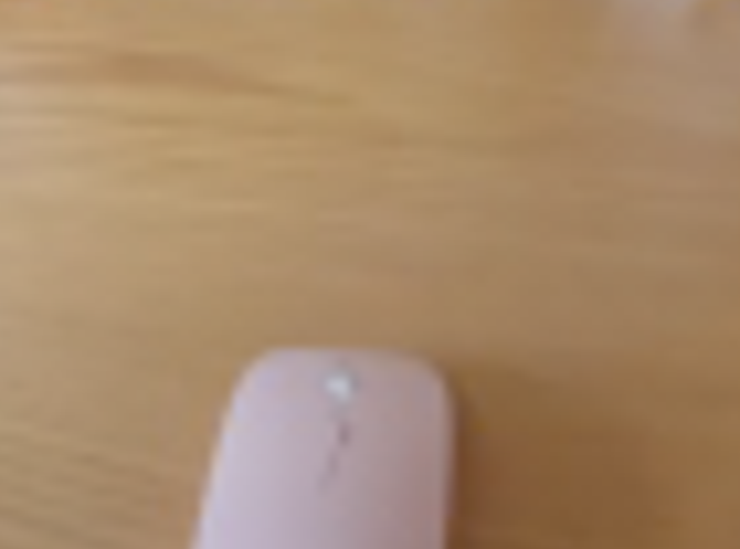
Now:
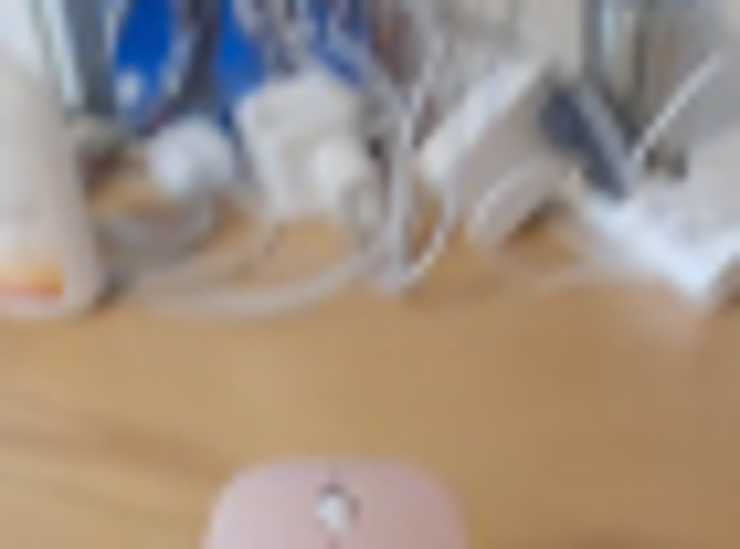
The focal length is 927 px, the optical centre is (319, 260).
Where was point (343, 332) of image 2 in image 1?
out of view
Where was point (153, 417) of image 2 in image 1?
[161, 46]
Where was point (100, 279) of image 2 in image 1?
out of view
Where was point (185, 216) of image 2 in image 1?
out of view
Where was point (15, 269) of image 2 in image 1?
out of view
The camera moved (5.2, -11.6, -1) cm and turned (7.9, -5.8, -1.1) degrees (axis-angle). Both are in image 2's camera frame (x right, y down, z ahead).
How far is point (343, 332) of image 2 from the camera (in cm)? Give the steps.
Match in image 1: out of view, so can't triangulate
Depth by eye ≈ 47.7 cm
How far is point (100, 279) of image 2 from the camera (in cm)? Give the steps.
Match in image 1: out of view, so can't triangulate
Depth by eye ≈ 50.7 cm
